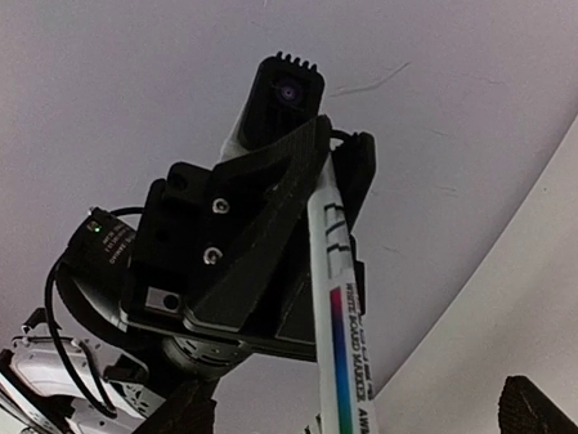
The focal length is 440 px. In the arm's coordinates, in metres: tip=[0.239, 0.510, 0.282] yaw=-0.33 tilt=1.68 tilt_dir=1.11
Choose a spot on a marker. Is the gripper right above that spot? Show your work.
Marker: at (341, 339)
Spot straight below the gripper: below the image
Offset right in the image: about 0.010 m
Offset up in the image: about 0.000 m
Image right, in the arm's axes = (cos(yaw), sin(yaw)) = (cos(-0.33), sin(-0.33)) = (0.946, -0.324)
Image up, in the arm's axes = (-sin(yaw), cos(yaw)) = (0.324, 0.946)
Move = offset right * image right + offset up * image up = 0.010 * (0.946, -0.324) + 0.000 * (0.324, 0.946) = (0.009, -0.003) m
New position = tip + move = (0.239, 0.510) + (0.009, -0.003) = (0.248, 0.507) m
Distance to move = sqrt(0.009^2 + (-0.003)^2) = 0.009 m
Lined up (within 0.02 m)? 0.009 < 0.02, so yes
